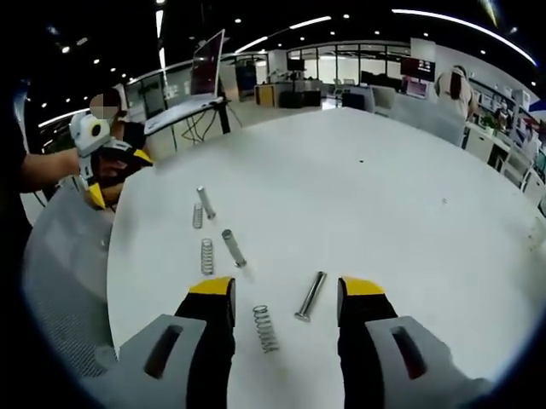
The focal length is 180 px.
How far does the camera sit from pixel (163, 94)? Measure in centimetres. Somewhere near 387.8 cm.
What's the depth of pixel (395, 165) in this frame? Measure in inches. I'd estimate 14.7 in.
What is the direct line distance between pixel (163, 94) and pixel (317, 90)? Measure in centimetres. I'd say 466.8 cm.
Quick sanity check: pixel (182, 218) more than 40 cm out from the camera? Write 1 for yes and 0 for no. 0
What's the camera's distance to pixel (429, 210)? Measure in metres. About 0.244 m.
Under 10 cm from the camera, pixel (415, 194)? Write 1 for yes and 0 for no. 0
